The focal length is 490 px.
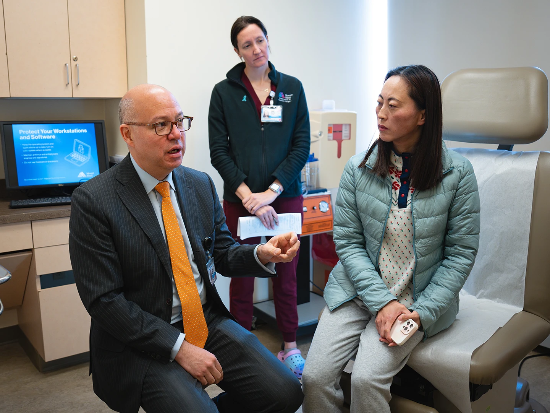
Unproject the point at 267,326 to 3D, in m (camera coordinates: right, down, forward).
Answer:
(-0.05, 0.78, 3.25)

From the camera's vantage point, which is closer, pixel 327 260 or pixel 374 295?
pixel 374 295

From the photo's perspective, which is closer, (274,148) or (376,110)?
(376,110)

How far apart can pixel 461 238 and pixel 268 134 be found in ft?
3.77

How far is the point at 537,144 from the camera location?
2854mm

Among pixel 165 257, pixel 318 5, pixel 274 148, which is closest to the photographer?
pixel 165 257

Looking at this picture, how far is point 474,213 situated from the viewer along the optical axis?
1.68 m

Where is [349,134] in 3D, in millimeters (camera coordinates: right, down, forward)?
(498, -480, 3300)

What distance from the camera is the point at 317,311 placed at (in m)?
3.16

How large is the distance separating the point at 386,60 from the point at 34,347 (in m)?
3.05

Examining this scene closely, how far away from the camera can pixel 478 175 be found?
1983 mm

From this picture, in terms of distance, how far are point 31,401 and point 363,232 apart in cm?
183

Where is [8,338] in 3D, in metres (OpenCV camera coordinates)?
(-1.64, 0.81, 3.04)

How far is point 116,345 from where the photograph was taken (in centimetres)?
146

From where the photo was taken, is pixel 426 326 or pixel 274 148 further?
pixel 274 148

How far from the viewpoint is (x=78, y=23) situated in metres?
2.72

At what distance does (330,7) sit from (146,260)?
2575mm

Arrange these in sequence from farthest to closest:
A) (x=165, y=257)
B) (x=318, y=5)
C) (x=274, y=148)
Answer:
(x=318, y=5) > (x=274, y=148) > (x=165, y=257)

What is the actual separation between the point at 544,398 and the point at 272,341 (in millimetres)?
1458

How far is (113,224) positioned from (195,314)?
1.24ft

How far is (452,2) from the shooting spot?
3274 millimetres

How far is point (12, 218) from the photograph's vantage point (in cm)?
245

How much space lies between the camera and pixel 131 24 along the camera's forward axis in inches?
110
